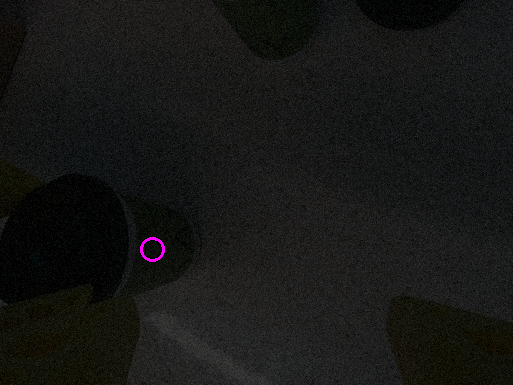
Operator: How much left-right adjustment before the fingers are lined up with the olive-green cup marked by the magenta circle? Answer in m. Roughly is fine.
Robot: Left by 0.07m
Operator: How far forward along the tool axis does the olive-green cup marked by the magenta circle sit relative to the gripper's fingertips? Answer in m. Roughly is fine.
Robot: Approximately 0.10m
